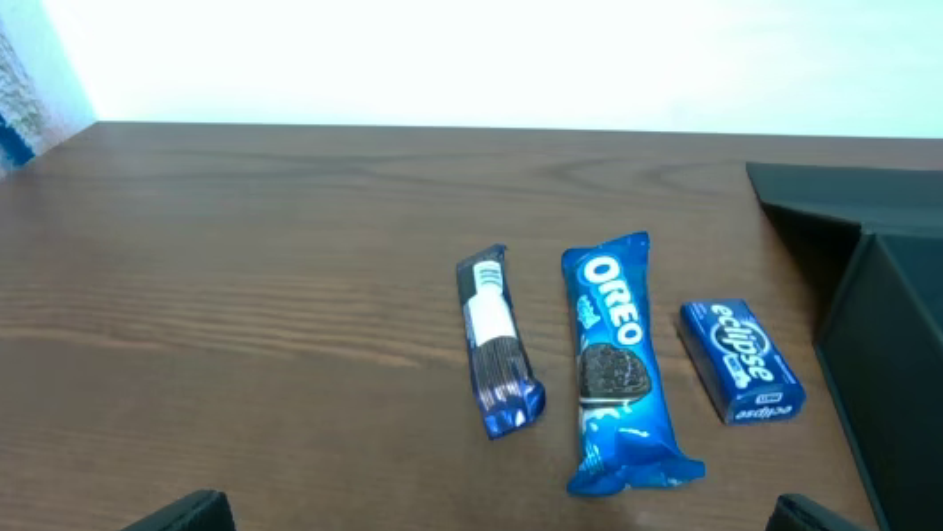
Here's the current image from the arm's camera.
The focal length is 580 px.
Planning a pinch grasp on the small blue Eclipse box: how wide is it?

The small blue Eclipse box: about 4.0 cm.

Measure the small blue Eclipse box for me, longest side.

About 7.6 cm, I think.

